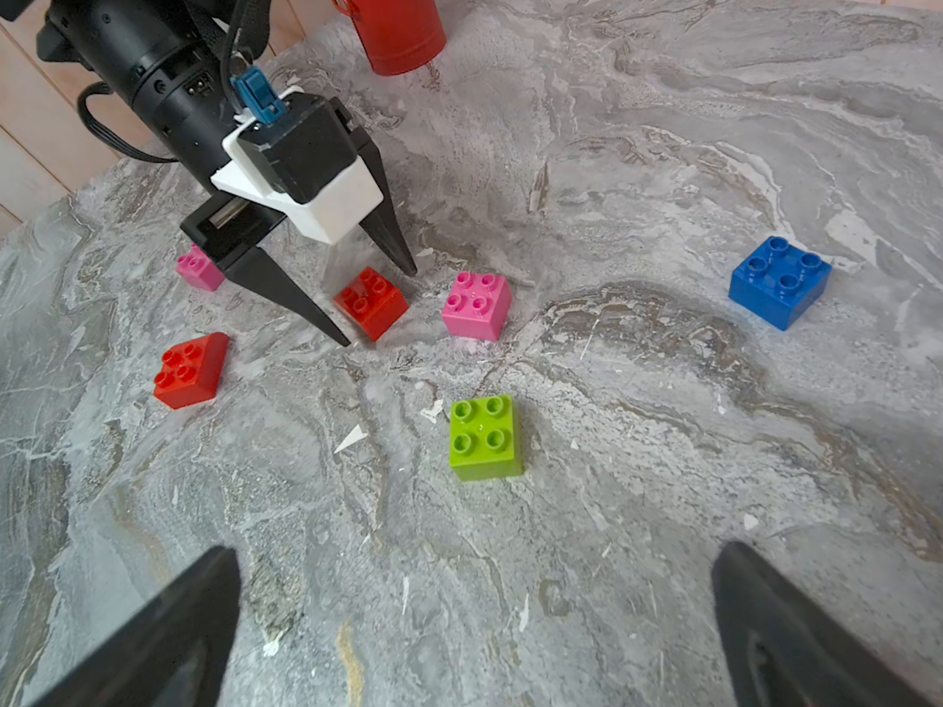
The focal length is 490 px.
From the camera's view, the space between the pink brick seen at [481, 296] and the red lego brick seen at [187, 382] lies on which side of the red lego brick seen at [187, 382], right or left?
right
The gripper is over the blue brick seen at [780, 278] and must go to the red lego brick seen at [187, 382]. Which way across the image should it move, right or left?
left
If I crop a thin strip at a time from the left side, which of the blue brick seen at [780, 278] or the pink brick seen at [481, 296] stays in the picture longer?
the blue brick
